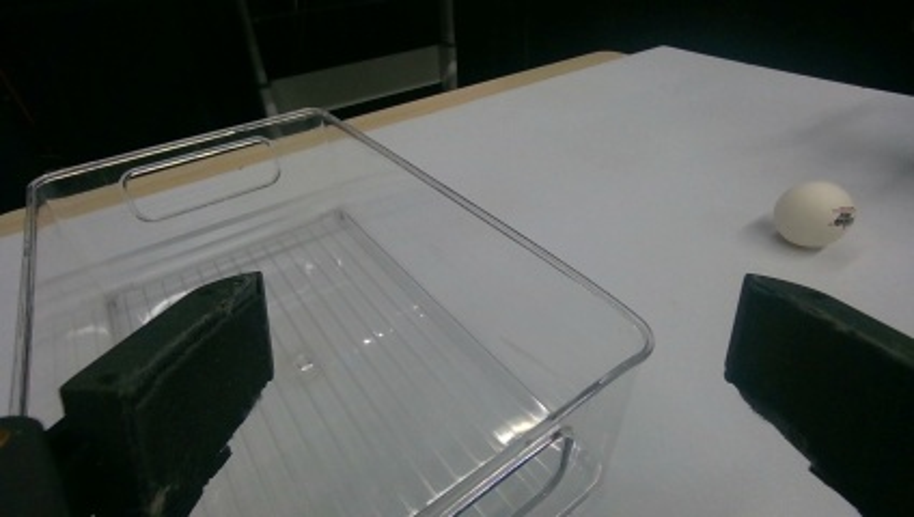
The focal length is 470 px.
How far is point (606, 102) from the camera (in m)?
0.51
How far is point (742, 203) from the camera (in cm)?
34.6
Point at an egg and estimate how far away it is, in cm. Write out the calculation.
Position in the image: (815, 214)
Endpoints: (789, 190), (838, 238)
Apparent size = √((838 − 789)² + (238 − 190)²) = 69 px
Physical size ≈ 3.9 cm
Distance from the camera = focal length × physical size ÷ apparent size = 470 × 3.9 ÷ 69 = 26.6 cm
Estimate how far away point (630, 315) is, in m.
0.14
